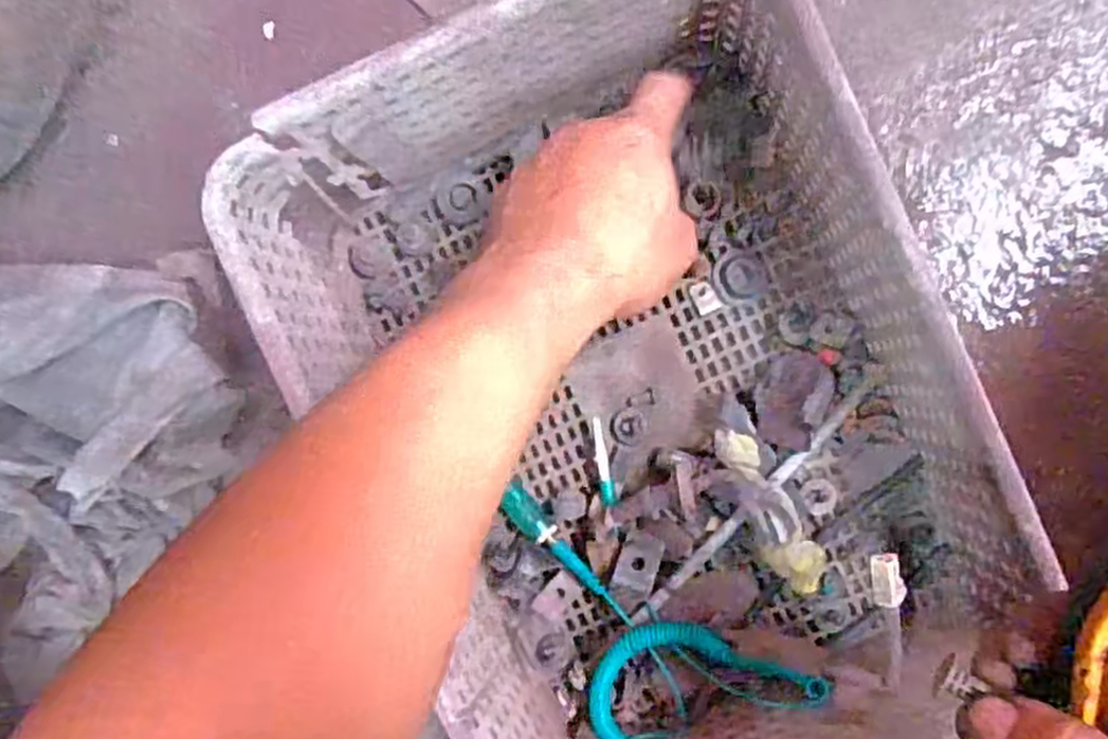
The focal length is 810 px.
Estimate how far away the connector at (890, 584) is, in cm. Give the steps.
Endpoints: (885, 552), (890, 609)
Physical span ≈ 2.6 cm
Span in pixels = √((890 − 885)² + (609 − 552)²) = 57 px
Depth = focal length × physical span ÷ span in pixels = 810 × 2.6 ÷ 57 = 36.9 cm
